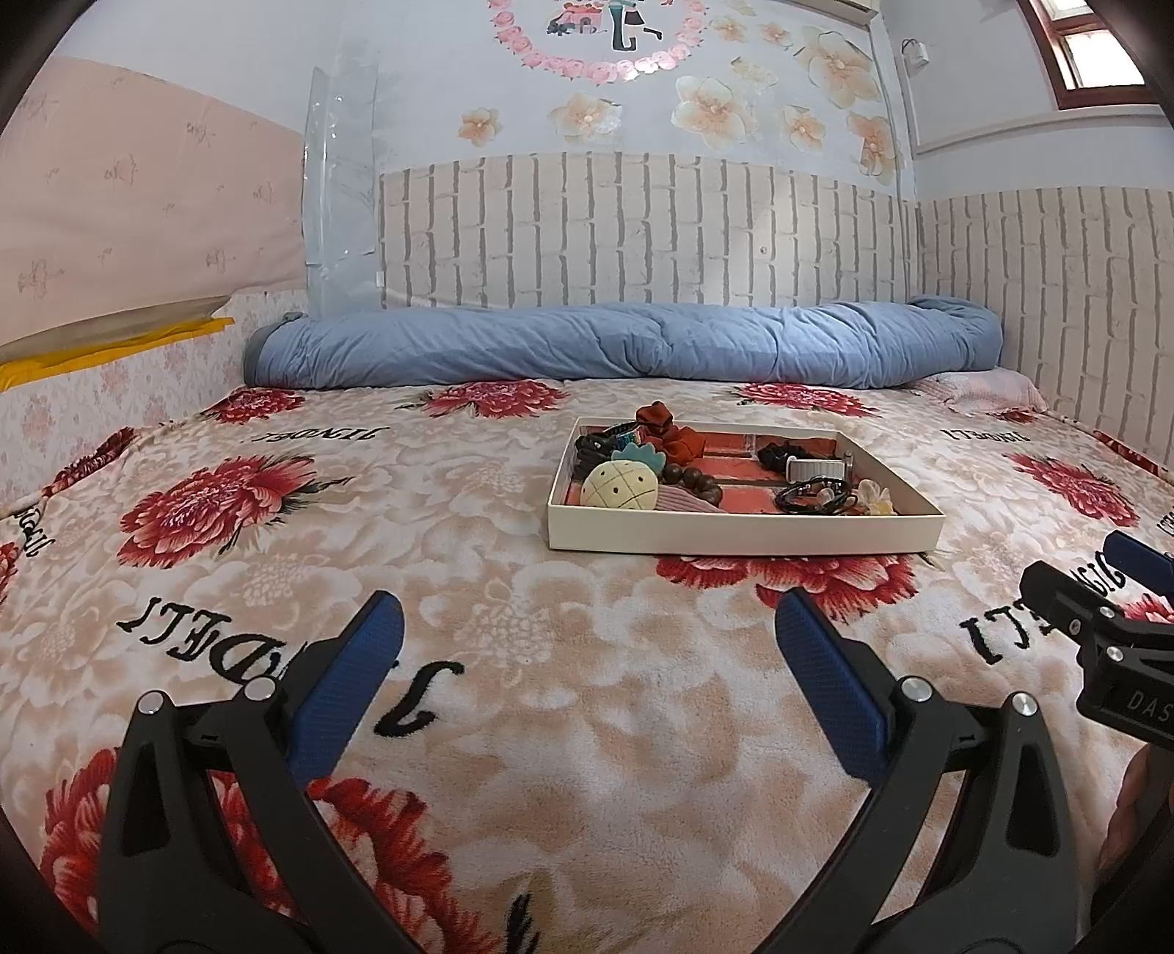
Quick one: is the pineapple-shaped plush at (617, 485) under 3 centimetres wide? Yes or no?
no

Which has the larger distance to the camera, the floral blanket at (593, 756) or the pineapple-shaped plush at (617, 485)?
the pineapple-shaped plush

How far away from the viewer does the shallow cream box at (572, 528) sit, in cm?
31.5 centimetres

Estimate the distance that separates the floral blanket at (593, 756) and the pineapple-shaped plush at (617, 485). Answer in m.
0.200 metres

